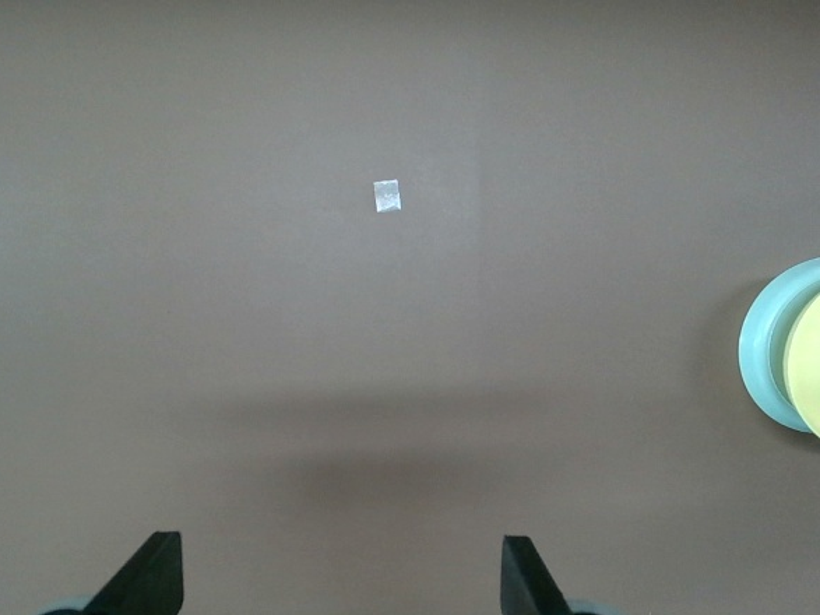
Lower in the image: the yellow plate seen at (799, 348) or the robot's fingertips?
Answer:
the robot's fingertips
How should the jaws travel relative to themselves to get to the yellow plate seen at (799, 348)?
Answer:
right: 32.0 centimetres, then up: 3.7 centimetres, then forward: 23.4 centimetres
